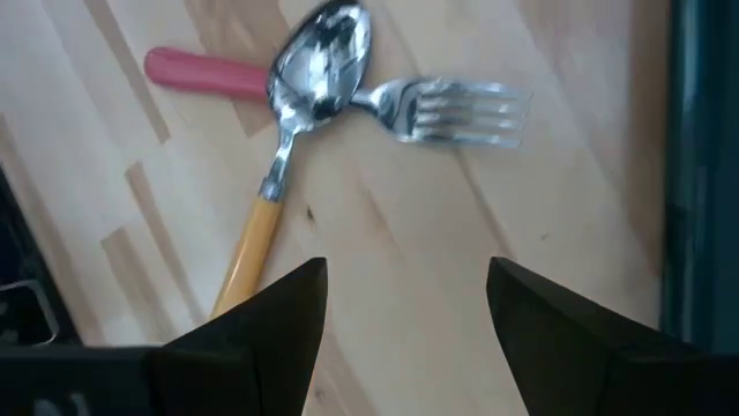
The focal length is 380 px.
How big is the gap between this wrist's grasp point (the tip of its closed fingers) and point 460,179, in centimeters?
6.1

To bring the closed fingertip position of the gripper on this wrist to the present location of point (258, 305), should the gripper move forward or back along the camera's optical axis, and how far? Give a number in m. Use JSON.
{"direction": "back", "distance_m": 0.036}

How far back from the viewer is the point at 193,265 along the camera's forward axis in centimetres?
20.6

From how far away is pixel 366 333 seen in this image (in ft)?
0.58

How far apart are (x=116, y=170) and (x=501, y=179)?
212 millimetres

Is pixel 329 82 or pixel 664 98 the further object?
pixel 329 82

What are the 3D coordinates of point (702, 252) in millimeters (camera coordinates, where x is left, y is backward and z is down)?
(-110, -124, 14)

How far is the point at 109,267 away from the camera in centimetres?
22.8

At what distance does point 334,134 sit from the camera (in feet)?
0.56

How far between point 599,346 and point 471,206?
9.8 cm

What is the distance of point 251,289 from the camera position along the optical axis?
19.0 cm

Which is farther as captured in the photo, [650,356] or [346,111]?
[346,111]

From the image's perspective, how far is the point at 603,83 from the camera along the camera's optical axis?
5.32 inches

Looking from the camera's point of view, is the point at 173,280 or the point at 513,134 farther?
the point at 173,280

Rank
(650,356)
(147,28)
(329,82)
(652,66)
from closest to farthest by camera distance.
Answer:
1. (650,356)
2. (652,66)
3. (329,82)
4. (147,28)

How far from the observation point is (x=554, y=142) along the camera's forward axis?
0.14 metres

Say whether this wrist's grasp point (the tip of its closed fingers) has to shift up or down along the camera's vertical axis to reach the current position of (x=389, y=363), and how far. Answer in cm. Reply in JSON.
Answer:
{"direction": "down", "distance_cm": 5.3}

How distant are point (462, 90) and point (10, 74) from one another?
281 millimetres

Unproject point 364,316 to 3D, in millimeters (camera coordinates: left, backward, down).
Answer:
(4, -177, 50)

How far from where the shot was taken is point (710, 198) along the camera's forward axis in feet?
0.40

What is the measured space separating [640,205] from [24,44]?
1.117 feet

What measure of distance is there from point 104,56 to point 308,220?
0.15 m

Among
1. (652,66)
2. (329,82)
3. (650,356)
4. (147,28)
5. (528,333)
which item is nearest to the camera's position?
(650,356)

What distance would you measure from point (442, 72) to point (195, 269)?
163 millimetres

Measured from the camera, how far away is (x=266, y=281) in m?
0.19

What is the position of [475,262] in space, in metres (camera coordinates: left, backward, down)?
(-0.043, -0.158, 0.022)

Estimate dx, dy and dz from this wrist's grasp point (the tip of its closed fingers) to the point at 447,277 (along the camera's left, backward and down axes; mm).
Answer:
(-21, -53, 11)
